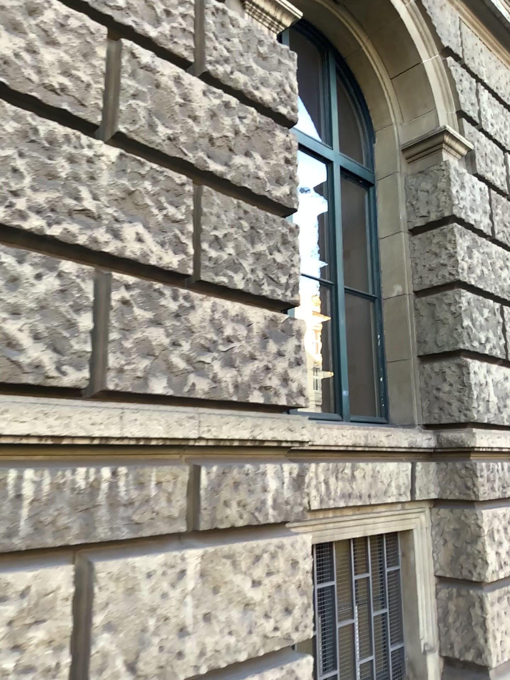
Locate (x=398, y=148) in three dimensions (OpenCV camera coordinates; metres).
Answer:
(1.16, -1.47, 4.52)

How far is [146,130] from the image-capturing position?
7.66ft

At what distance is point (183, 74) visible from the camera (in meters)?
2.54

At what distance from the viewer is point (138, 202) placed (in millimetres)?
2250

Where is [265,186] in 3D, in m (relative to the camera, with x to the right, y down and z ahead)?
(0.06, -0.73, 2.80)

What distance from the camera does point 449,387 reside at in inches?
158

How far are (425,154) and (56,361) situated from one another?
3592 millimetres

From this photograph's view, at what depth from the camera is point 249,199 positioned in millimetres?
2721

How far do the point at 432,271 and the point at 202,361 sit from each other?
2.56m

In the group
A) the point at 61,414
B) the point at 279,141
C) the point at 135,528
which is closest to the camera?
the point at 61,414

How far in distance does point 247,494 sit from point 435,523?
6.55 ft

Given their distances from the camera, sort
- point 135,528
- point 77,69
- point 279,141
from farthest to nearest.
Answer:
point 279,141
point 77,69
point 135,528

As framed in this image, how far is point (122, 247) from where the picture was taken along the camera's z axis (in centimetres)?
216

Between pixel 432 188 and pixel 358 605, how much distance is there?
3.04 m

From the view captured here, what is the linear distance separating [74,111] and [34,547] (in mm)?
1539

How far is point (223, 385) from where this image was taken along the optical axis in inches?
94.3

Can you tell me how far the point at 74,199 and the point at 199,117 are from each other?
0.81 m

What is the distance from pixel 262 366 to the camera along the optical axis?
258cm

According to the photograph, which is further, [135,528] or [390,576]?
[390,576]

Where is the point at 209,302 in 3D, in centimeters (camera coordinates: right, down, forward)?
(-19, -13, 244)

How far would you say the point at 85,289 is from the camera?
2027 mm

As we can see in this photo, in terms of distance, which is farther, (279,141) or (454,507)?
(454,507)

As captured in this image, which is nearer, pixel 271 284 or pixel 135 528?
pixel 135 528
